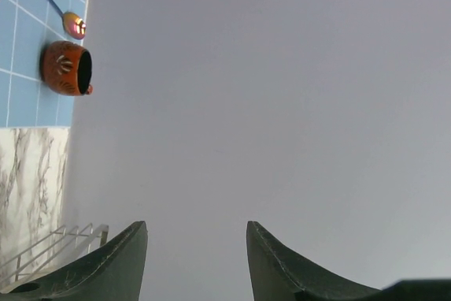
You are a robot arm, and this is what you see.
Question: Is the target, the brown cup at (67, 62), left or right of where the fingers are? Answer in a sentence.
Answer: Relative to the gripper, the brown cup at (67, 62) is on the left.

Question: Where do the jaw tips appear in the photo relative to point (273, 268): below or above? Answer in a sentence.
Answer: The jaw tips appear above point (273, 268) in the photo.

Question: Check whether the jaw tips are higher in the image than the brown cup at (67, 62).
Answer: No.

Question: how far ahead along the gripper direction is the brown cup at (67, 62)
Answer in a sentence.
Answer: Along the tool axis, the brown cup at (67, 62) sits beyond the tool tip by 14.0 in.

